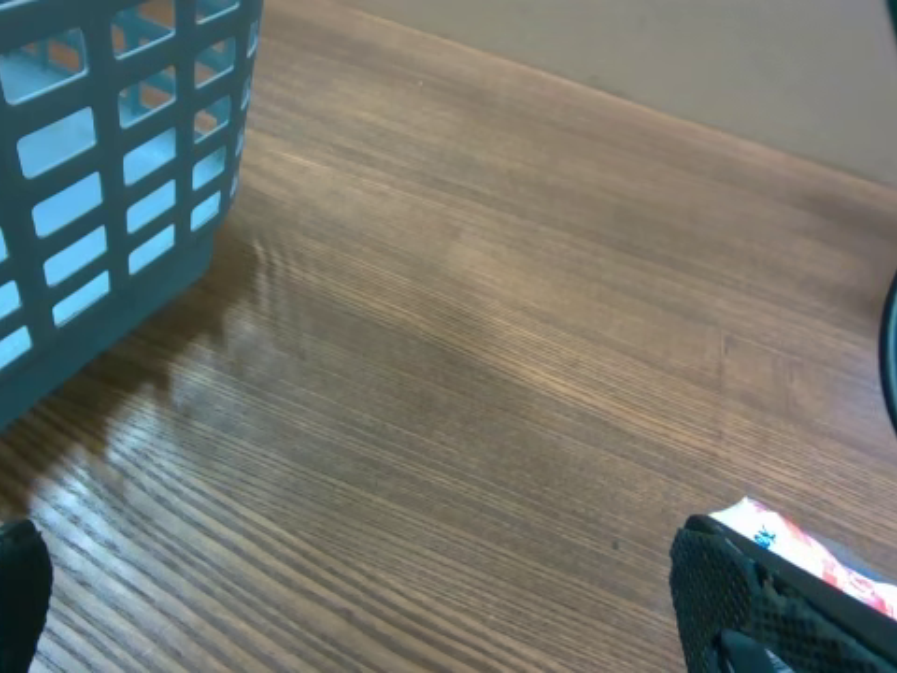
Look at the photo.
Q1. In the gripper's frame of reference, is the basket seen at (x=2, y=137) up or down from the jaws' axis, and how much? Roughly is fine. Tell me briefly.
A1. The gripper should go 5 centimeters up.

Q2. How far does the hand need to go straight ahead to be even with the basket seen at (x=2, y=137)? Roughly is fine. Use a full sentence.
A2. In the pointing direction, the distance still to close between the jaws and the basket seen at (x=2, y=137) is 9 centimeters.

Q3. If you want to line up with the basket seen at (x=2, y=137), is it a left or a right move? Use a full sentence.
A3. The side of the gripper that the basket seen at (x=2, y=137) is on is the left.

